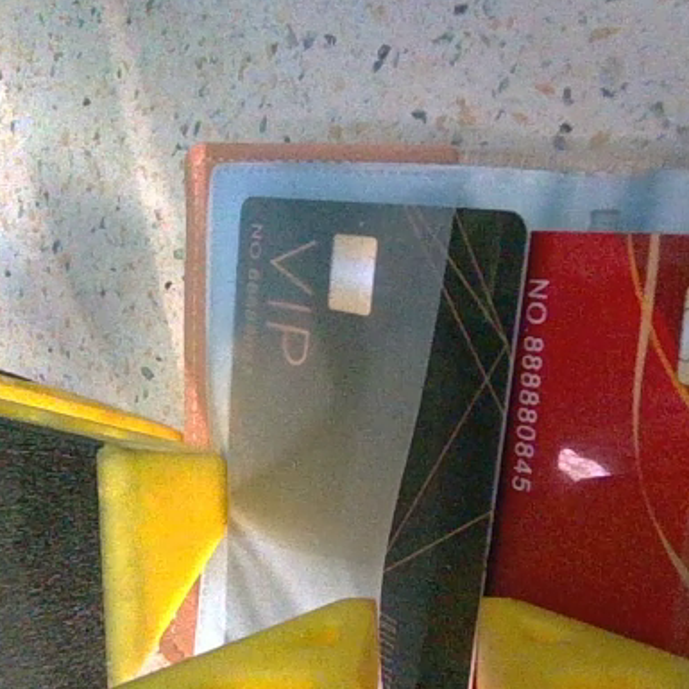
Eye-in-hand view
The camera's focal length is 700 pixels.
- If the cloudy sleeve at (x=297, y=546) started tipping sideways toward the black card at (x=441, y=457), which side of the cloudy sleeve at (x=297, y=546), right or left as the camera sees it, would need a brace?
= right
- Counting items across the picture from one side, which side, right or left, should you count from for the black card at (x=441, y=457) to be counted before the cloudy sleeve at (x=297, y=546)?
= right
